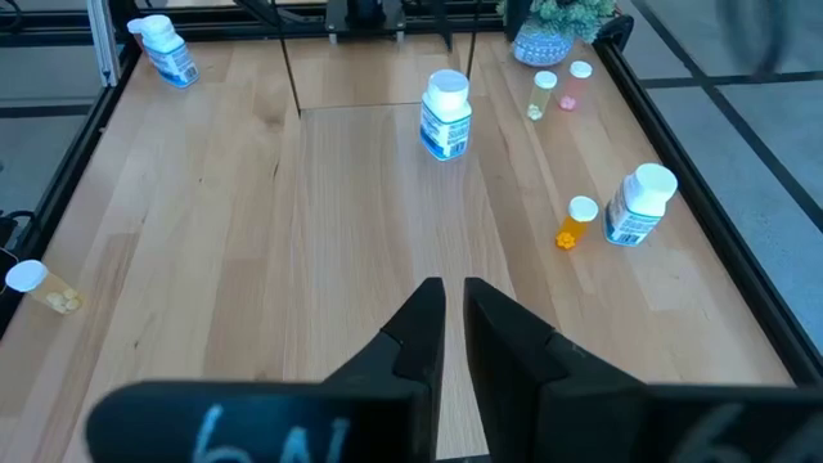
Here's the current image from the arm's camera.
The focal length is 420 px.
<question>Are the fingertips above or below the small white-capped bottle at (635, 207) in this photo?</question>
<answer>below</answer>
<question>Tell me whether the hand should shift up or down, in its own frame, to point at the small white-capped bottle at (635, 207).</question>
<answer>down</answer>
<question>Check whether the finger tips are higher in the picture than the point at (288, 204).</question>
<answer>no</answer>
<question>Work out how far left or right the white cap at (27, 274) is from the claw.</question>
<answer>33.6 cm left</answer>
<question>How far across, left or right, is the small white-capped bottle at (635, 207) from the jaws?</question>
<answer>21.2 cm right</answer>
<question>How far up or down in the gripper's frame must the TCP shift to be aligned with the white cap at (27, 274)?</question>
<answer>10.4 cm down</answer>
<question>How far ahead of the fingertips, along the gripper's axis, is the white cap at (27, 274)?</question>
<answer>about 21.8 cm</answer>
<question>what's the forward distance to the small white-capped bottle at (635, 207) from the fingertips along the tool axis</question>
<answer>about 29.1 cm</answer>
